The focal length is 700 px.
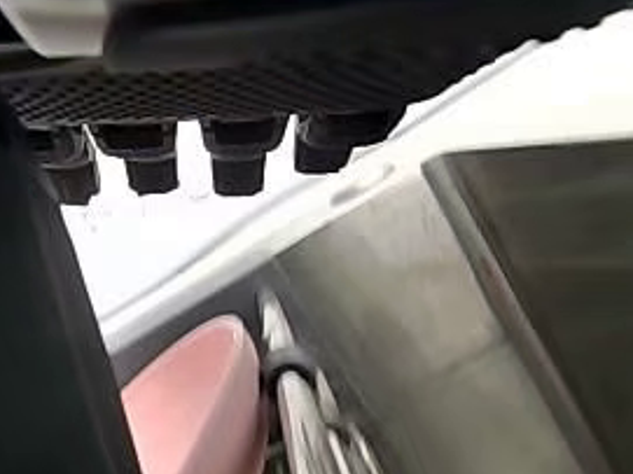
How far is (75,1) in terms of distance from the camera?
6.1 centimetres

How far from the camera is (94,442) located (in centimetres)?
6.0

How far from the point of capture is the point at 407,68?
7.9 centimetres

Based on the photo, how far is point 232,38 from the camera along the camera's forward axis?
0.069 metres

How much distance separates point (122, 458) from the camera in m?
0.066

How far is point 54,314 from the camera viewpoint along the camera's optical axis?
0.058 metres

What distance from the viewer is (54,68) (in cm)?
7.2

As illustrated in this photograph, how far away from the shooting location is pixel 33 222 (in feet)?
0.189

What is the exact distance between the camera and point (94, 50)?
0.069m

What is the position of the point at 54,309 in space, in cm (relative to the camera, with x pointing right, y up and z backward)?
(-2.2, -0.6, -5.8)
